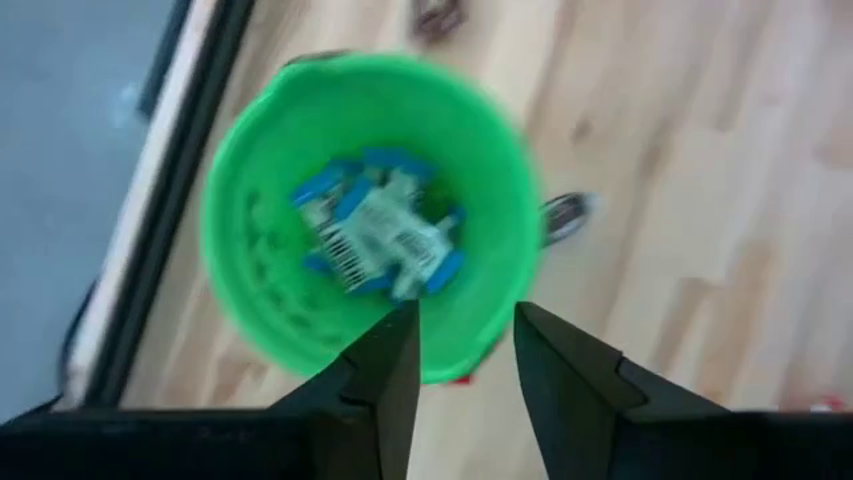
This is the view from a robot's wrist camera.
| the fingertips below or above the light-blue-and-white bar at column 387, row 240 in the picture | below |
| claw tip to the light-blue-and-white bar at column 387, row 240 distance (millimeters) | 192 |
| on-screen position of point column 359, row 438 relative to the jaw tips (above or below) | below |
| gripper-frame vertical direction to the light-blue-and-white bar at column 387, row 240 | down |
